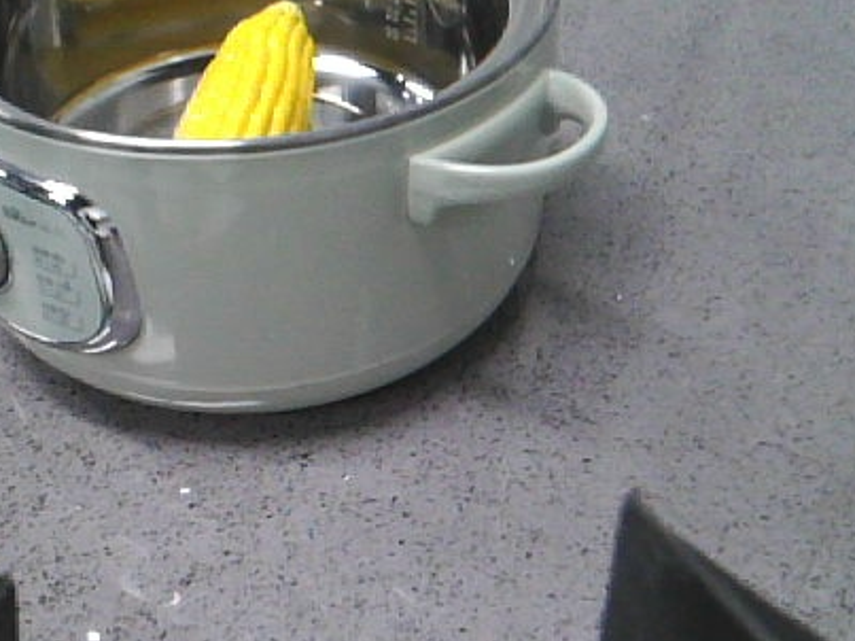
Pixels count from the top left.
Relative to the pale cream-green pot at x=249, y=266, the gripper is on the right.
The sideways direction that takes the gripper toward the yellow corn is left.
